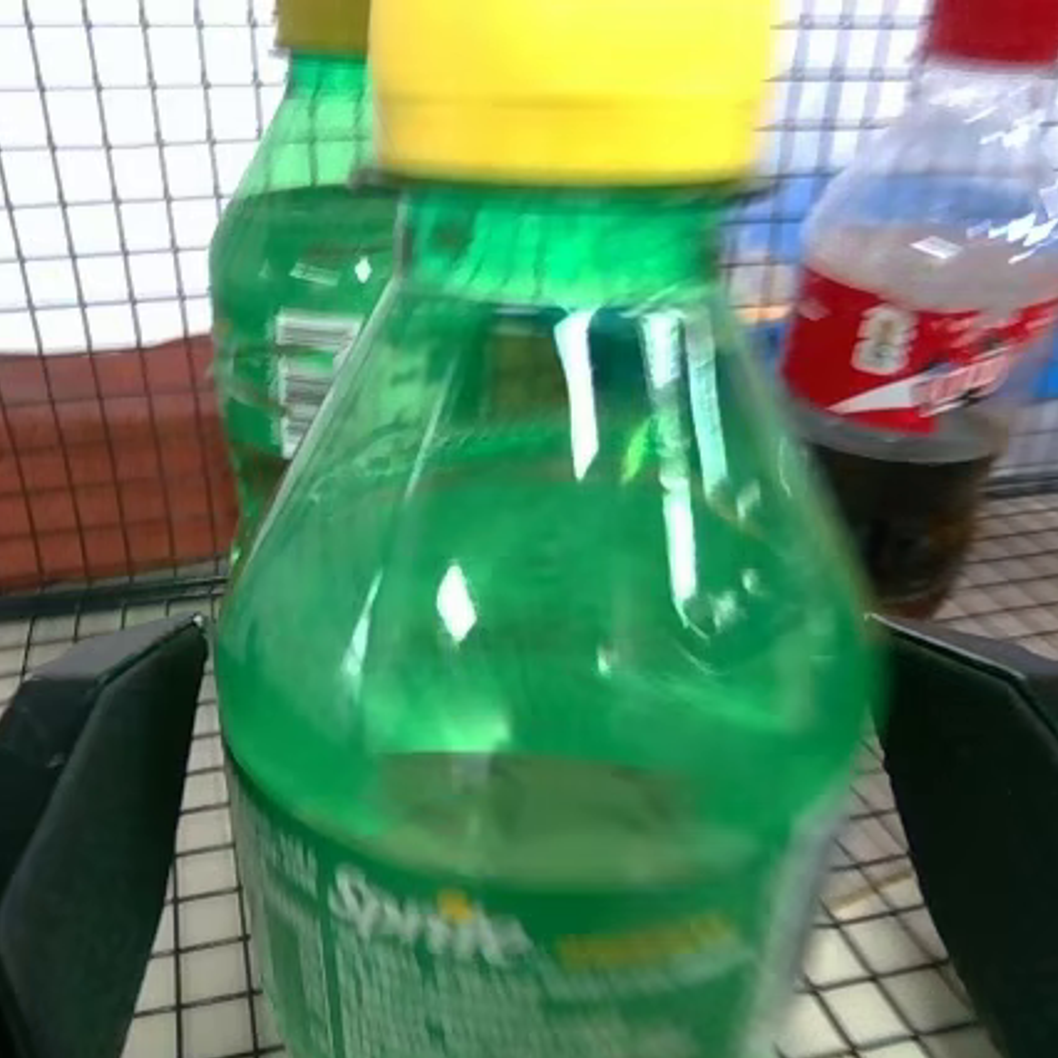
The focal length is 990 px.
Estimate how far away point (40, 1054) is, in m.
0.064
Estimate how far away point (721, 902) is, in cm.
7.1
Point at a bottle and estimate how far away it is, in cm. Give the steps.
Position in the image: (940, 242)
Endpoints: (800, 276), (1057, 319)
Apparent size = √((1057 - 800)² + (319 - 276)²) = 261 px
Real size ≈ 5.8 cm
Depth = focal length × real size / apparent size = 990 × 5.8 / 261 = 22.0 cm
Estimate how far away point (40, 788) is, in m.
0.067
